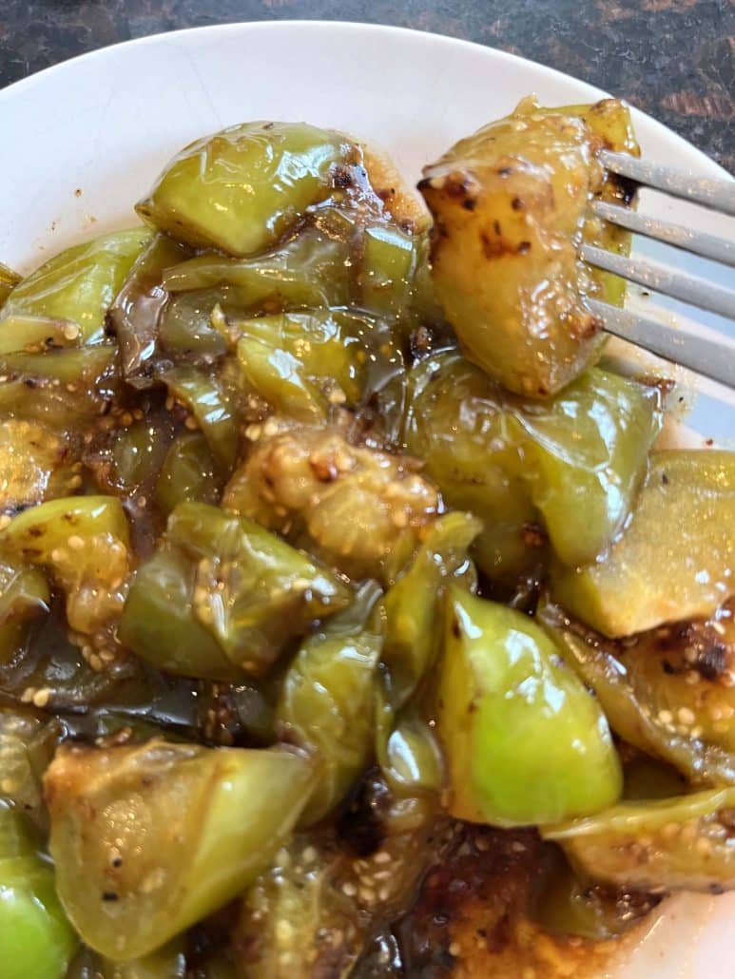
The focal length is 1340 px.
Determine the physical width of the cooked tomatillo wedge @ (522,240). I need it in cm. 3.0 centimeters
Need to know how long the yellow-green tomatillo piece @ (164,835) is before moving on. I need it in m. 0.040 meters
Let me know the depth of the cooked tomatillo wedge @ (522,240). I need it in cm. 20.6 centimeters
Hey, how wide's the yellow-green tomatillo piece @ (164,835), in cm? 2.7 centimeters
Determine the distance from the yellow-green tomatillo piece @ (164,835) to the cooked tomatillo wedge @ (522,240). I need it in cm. 10.3 centimeters
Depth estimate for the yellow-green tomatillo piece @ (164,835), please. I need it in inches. 7.5 inches
